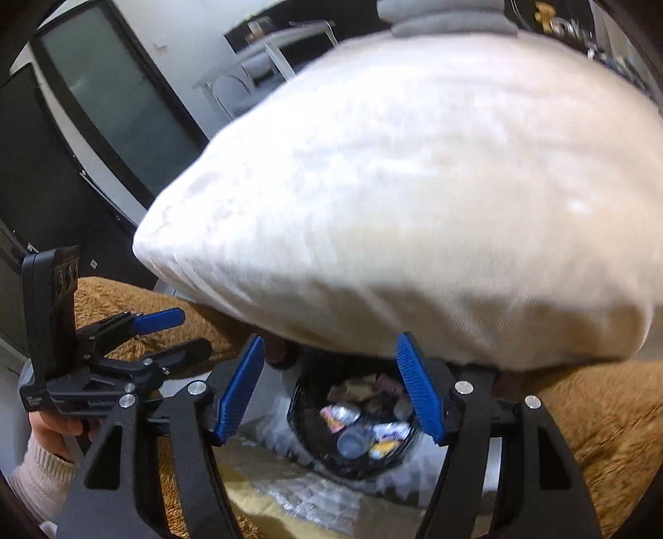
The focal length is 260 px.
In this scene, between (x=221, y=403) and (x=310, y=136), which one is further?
(x=310, y=136)

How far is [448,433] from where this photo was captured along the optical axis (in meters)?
0.058

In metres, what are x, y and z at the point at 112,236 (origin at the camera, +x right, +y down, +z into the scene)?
(-1.092, -0.196, 0.932)

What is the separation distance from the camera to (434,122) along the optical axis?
0.708ft

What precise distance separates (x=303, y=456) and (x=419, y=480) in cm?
27.3

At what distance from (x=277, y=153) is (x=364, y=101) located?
5.85 inches

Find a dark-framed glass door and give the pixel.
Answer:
[116, 95]

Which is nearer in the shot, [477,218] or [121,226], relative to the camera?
[477,218]

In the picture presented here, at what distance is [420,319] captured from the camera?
7.16 inches

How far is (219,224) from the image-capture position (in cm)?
26.2

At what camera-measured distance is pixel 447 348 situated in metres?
0.205

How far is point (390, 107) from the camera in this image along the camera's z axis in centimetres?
26.6

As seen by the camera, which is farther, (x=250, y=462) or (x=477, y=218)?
(x=250, y=462)

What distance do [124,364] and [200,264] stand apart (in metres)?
0.164

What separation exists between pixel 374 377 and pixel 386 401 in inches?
2.44

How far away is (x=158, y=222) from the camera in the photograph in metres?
0.347

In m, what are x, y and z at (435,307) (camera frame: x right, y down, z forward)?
(0.074, 0.022, 0.164)

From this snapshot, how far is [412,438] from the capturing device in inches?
14.87
